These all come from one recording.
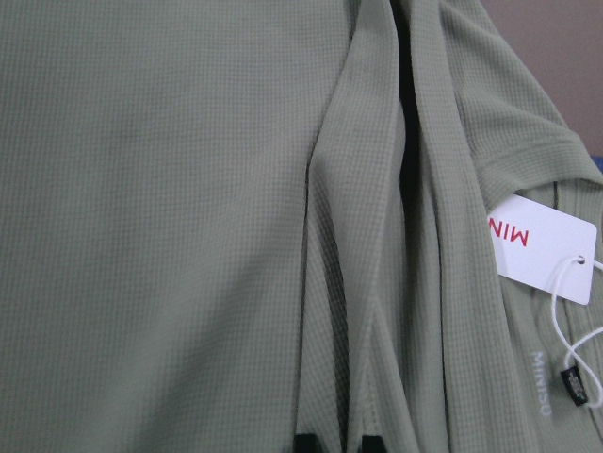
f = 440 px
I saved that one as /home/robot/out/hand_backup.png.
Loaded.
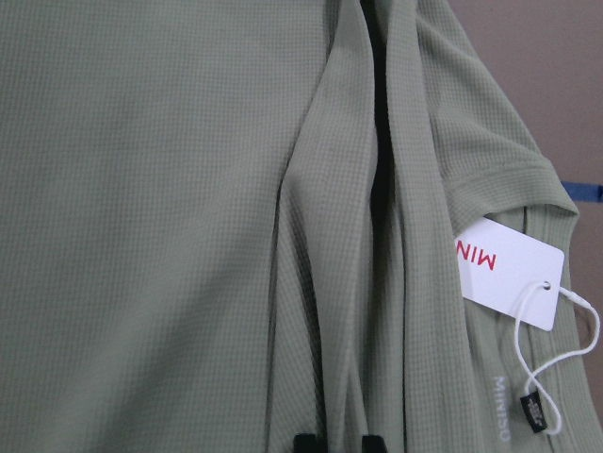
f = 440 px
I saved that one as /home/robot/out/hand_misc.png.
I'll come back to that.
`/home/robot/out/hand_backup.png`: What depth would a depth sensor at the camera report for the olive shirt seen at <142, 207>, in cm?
I'd say 17.8 cm.
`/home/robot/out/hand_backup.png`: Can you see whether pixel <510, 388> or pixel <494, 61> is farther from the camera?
Looks like pixel <494, 61>.
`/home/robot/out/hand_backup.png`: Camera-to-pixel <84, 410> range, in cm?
Estimated at 15.5 cm.
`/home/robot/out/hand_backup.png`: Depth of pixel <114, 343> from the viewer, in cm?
Maybe 16.4 cm.
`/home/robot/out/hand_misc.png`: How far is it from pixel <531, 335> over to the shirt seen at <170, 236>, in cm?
Around 16.2 cm, point to point.
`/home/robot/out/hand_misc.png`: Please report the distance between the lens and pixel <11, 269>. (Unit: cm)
The camera is 16.5 cm from pixel <11, 269>.
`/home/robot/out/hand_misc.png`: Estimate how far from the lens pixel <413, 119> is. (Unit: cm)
20.2 cm, roughly.
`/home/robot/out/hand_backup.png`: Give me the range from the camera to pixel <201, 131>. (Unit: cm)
19.3 cm from the camera.
